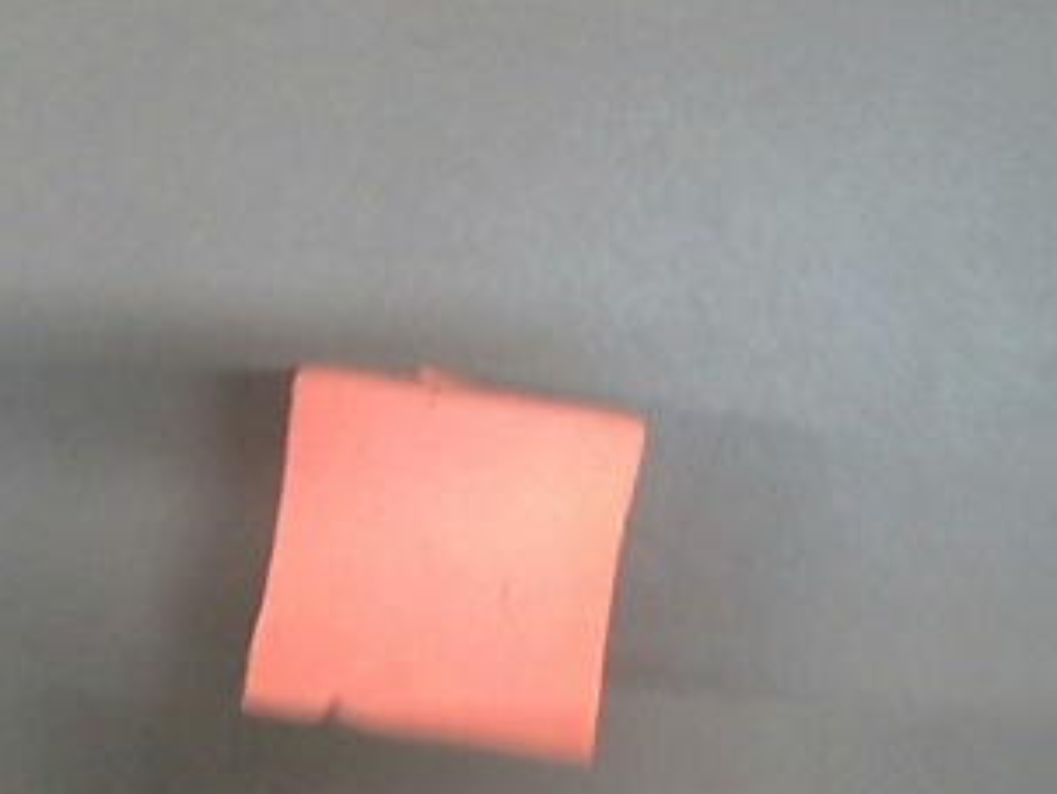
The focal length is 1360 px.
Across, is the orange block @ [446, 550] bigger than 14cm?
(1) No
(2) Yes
1
